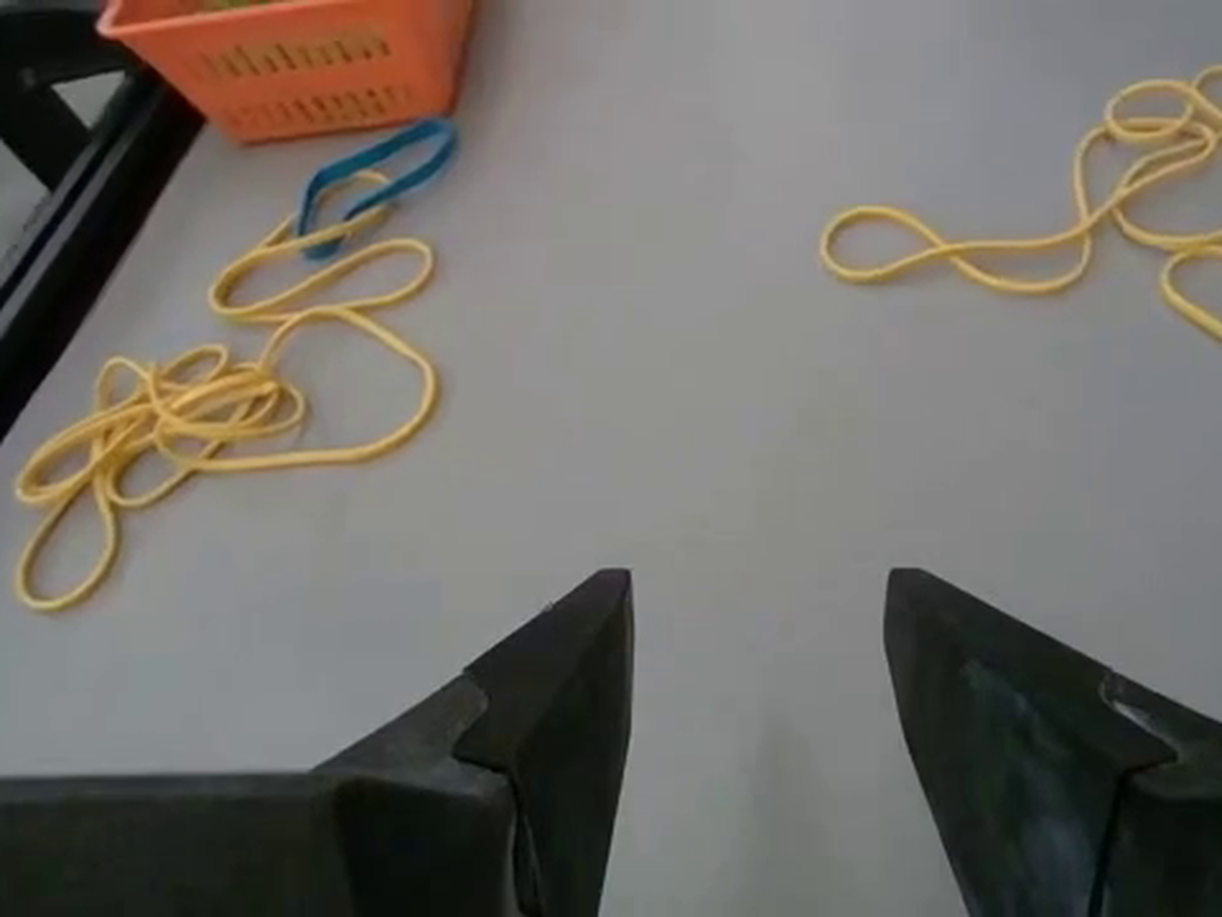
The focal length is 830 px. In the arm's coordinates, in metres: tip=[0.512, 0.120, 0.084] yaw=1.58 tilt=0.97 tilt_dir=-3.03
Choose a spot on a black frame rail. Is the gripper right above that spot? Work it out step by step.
Black frame rail: pixel (14, 255)
Where the gripper would land: (786, 776)
Error right in the image ~ -0.256 m
Error up in the image ~ 0.177 m
Image right, in the arm's axes = (cos(yaw), sin(yaw)) = (cos(1.58), sin(1.58)) = (-0.009, 1.000)
Image up, in the arm's axes = (-sin(yaw), cos(yaw)) = (-1.000, -0.009)
Move = error right * image right + error up * image up = -0.256 * (-0.009, 1.000) + 0.177 * (-1.000, -0.009) = (-0.175, -0.258) m
Goal = tip + move = (0.512, 0.120) + (-0.175, -0.258) = (0.337, -0.138) m
Distance to move = sqrt((-0.175)**2 + (-0.258)**2) = 0.312 m
Lined up (within 0.02 m)? 0.312 >= 0.02, so no
